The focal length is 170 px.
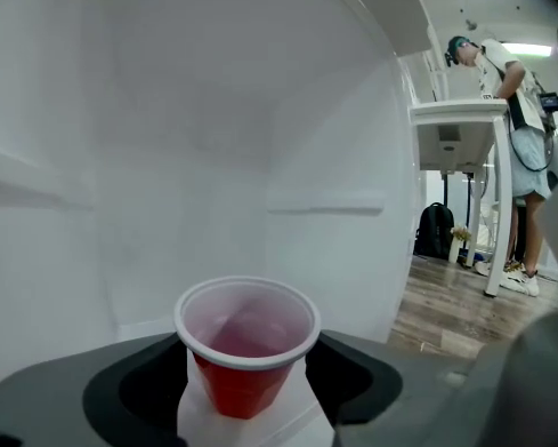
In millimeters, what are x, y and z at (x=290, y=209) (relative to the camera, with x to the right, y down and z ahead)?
(13, -16, 200)

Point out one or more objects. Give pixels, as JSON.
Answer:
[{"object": "red cup", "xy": [244, 376]}]

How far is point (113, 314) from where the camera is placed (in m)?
0.109

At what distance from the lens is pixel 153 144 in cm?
12.7

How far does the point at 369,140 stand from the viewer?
0.143 m

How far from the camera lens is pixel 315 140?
17.5 centimetres

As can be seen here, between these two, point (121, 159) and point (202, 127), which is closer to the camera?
point (121, 159)

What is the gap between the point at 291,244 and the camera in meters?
0.200

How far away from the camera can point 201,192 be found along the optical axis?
163 millimetres

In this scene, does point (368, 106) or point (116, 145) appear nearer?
point (116, 145)

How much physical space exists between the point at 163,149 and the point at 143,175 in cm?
3.1

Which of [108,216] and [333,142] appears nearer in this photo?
[108,216]

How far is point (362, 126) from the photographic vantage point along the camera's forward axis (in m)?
0.145

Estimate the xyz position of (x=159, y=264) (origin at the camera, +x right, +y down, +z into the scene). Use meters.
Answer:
(-0.116, 0.039, 0.140)

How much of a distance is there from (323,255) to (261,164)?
12.7 centimetres

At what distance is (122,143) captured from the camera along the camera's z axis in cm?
10.9

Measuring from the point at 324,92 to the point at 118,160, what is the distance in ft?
0.689

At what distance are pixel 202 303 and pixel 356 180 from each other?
155mm
